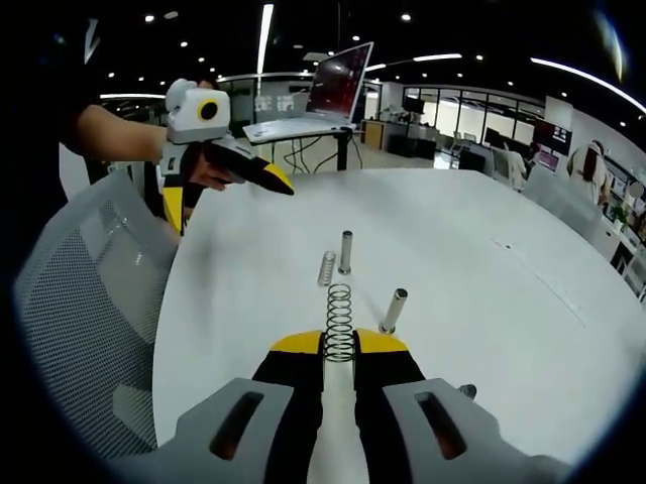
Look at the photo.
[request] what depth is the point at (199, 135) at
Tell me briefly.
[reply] 19.8 cm, roughly.
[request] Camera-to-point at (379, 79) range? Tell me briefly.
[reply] It's 478.2 cm away.
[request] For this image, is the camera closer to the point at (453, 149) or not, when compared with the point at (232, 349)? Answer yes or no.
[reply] No
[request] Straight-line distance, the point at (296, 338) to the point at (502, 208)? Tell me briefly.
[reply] Somewhere around 69.3 cm.
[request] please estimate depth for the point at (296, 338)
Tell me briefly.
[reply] Roughly 9.5 cm.
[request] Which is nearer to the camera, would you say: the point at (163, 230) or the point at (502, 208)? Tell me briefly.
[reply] The point at (163, 230) is nearer the lens.
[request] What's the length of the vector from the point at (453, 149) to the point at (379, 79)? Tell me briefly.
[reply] Estimated: 290.1 cm.
